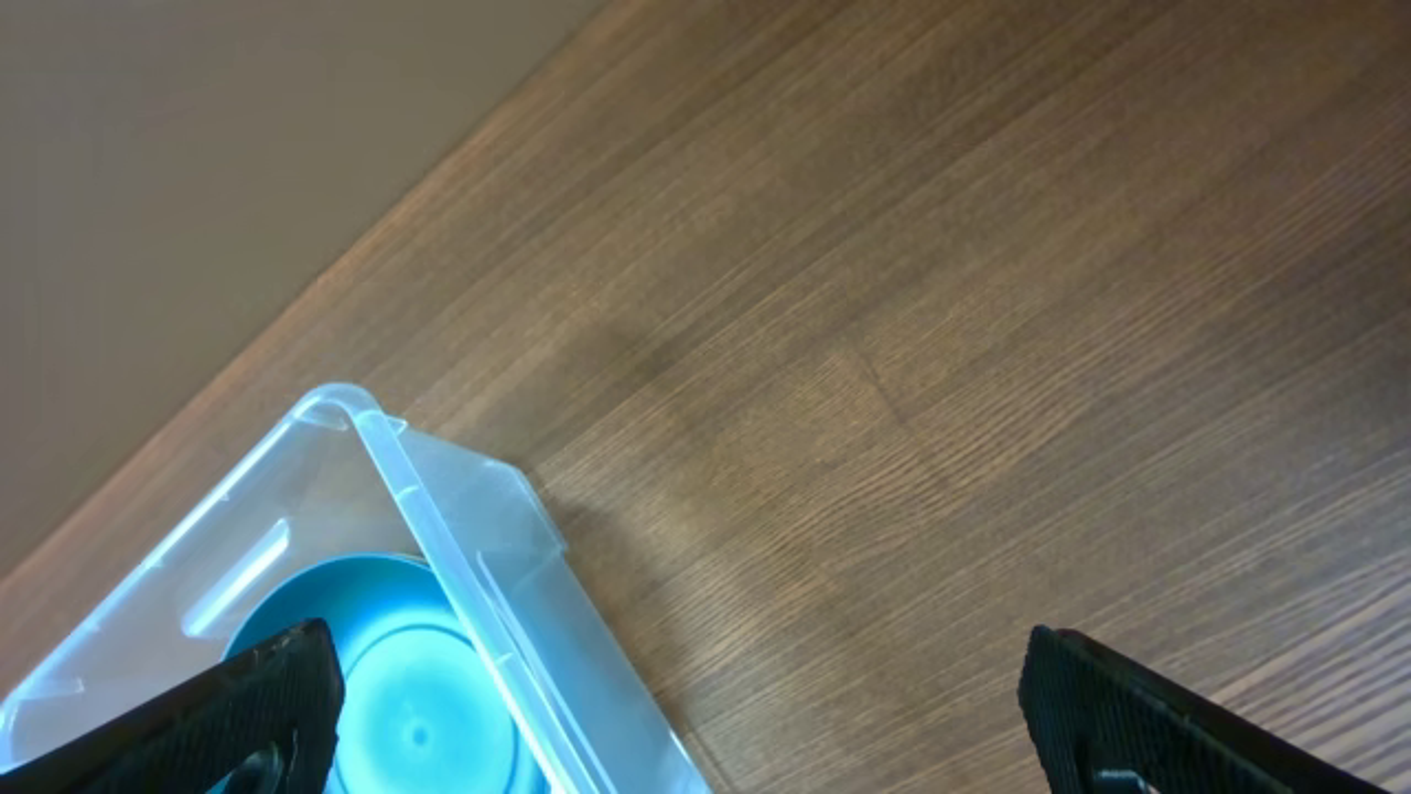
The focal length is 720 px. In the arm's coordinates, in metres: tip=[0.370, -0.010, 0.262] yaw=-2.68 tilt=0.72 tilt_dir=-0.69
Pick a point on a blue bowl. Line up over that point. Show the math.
Blue bowl: at (428, 735)
Going straight down, the gripper lands at: (888, 581)
Gap right in the picture ≈ -0.237 m
Gap up in the picture ≈ -0.083 m
Picture right, in the arm's axes = (cos(yaw), sin(yaw)) = (cos(-2.68), sin(-2.68)) = (-0.895, -0.445)
Picture up, in the arm's axes = (-sin(yaw), cos(yaw)) = (0.445, -0.895)
Move = gap right * picture right + gap up * picture up = -0.237 * (-0.895, -0.445) + (-0.083) * (0.445, -0.895) = (0.175, 0.180) m
New position = tip + move = (0.370, -0.010) + (0.175, 0.180) = (0.545, 0.170) m
Distance to move = sqrt(0.175^2 + 0.180^2) = 0.251 m
Already lined up (within 0.02 m)? 0.251 >= 0.02, so no
